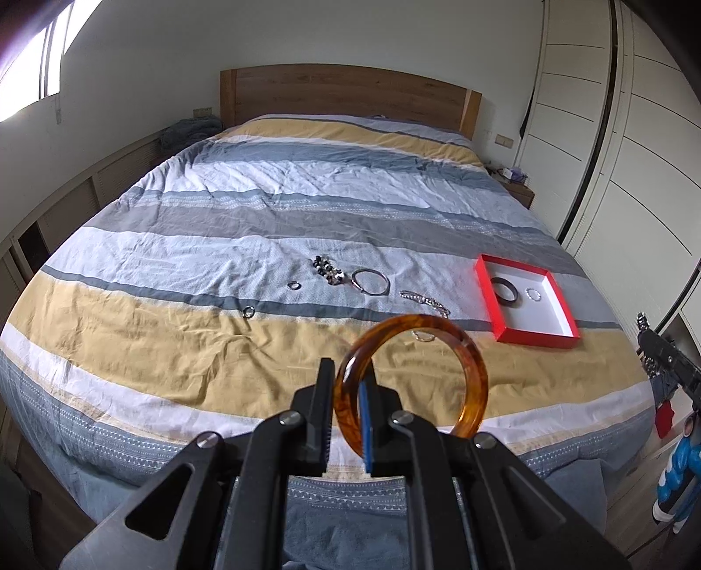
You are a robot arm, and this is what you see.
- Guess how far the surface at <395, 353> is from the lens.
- Roughly 37.6 centimetres from the viewpoint.
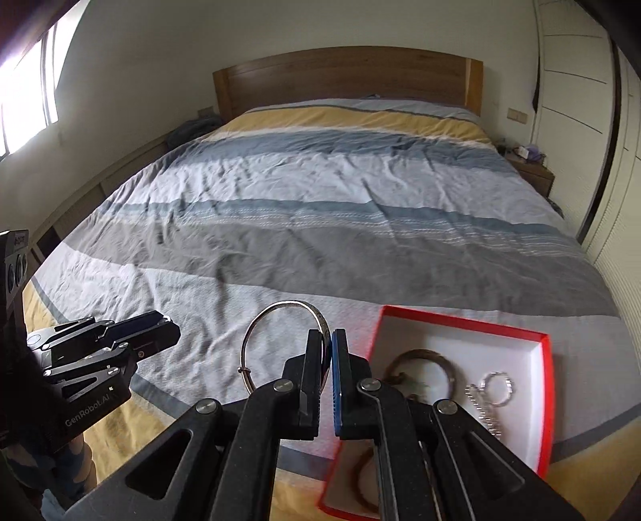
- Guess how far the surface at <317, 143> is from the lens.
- Roughly 82.4 centimetres from the viewpoint.
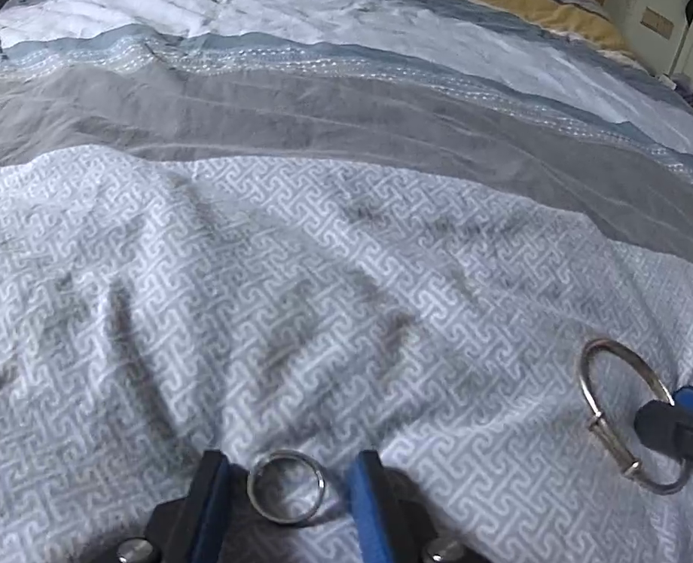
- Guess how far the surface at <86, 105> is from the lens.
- Roughly 23.7 centimetres from the viewpoint.
